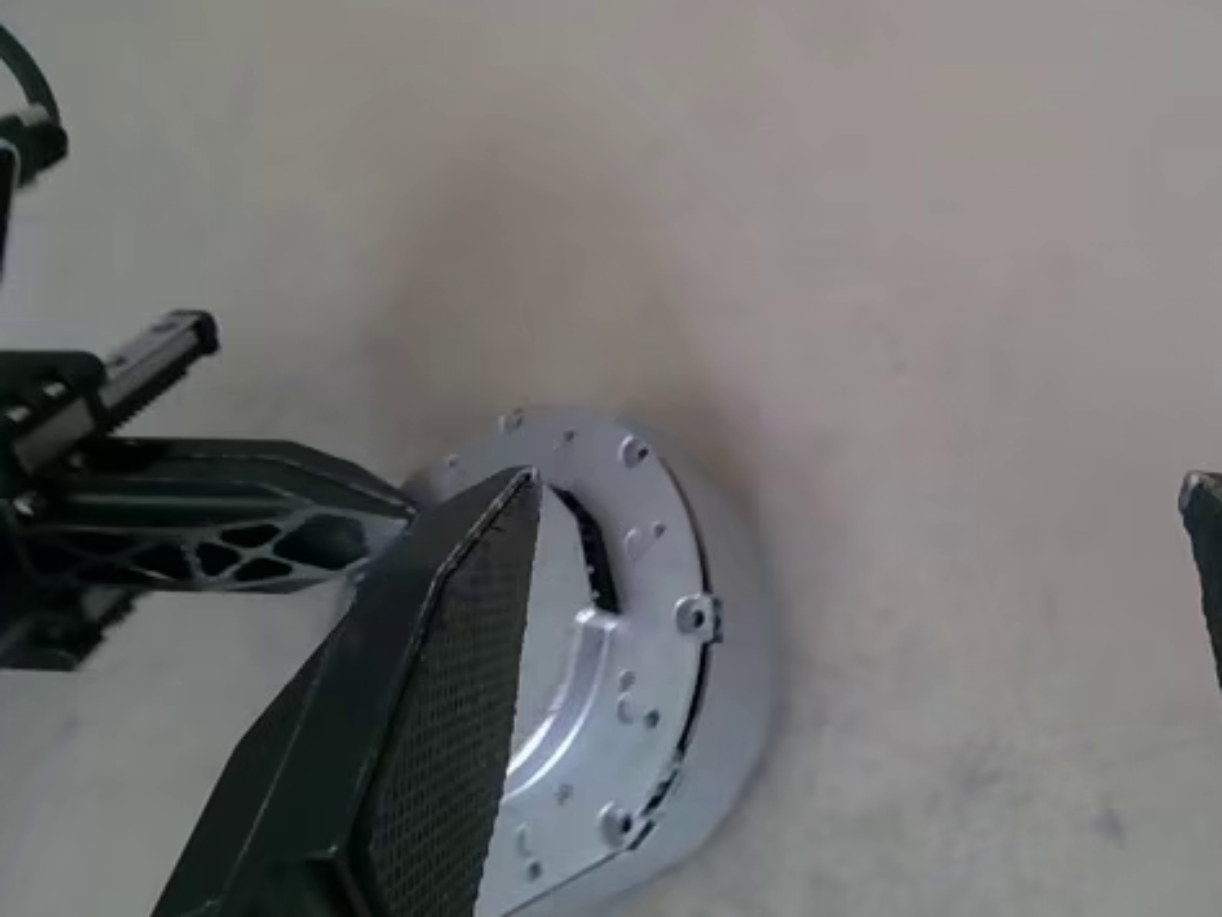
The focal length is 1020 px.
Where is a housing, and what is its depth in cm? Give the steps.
Position in the image: (608, 665)
Endpoints: (571, 409), (643, 879)
Size in the image = √((643 − 571)² + (879 − 409)²) = 475 px
Actual size ≈ 8.2 cm
Depth = focal length × actual size / size in the image = 1020 × 8.2 / 475 = 17.6 cm
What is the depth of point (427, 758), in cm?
7.0
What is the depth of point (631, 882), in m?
0.171
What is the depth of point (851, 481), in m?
0.191
